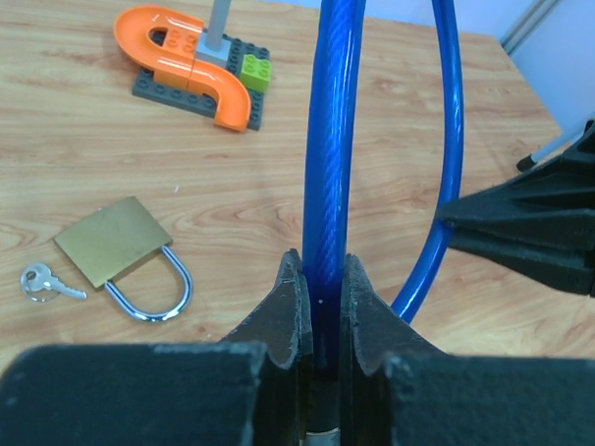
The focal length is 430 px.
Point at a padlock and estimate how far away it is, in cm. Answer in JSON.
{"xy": [109, 242], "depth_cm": 31.5}
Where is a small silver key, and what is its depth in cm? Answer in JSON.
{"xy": [39, 281], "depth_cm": 29.3}
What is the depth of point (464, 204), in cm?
23.2
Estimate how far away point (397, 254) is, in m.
0.446
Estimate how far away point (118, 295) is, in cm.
30.4
